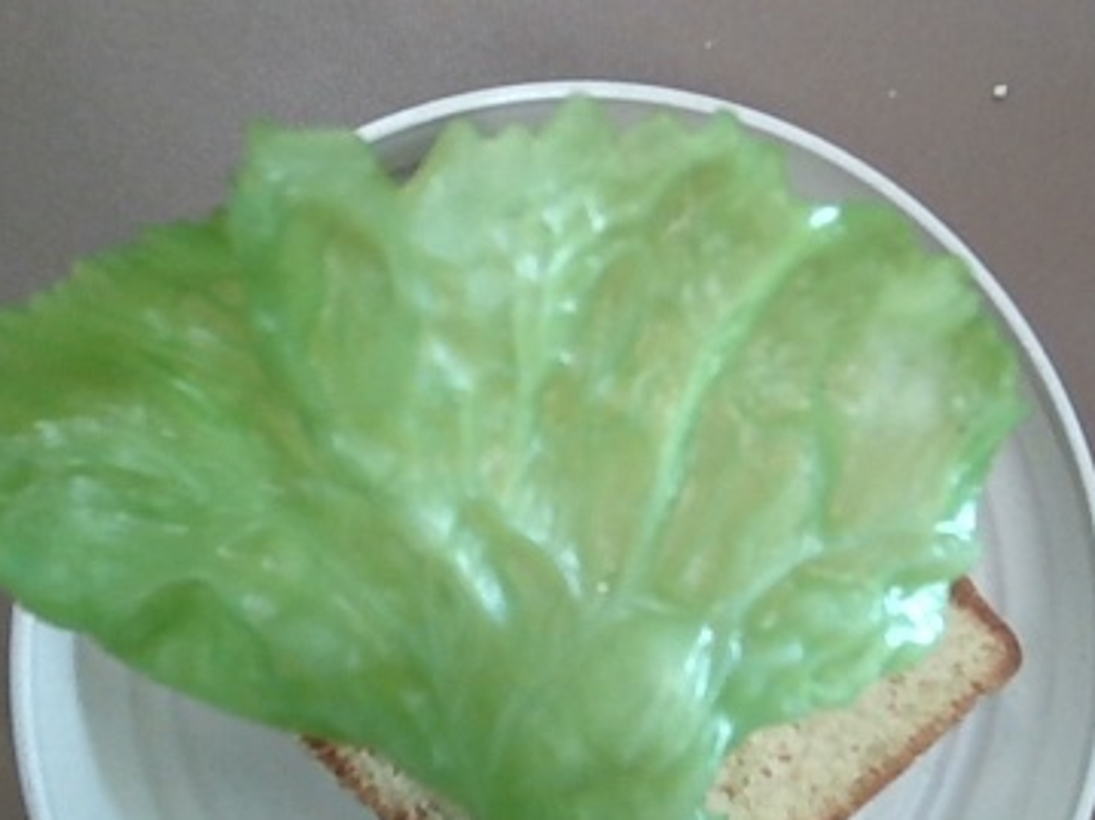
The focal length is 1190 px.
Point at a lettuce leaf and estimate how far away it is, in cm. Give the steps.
Location: (471, 470)
Opposite edges: (144, 237), (914, 659)
Size in the image = √((914 - 144)² + (659 - 237)²) = 878 px
Physical size ≈ 9.5 cm
Distance = focal length · physical size / size in the image = 1190 · 9.5 / 878 = 12.9 cm
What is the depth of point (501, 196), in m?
0.12
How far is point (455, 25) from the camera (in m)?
0.24
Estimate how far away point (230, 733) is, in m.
0.21
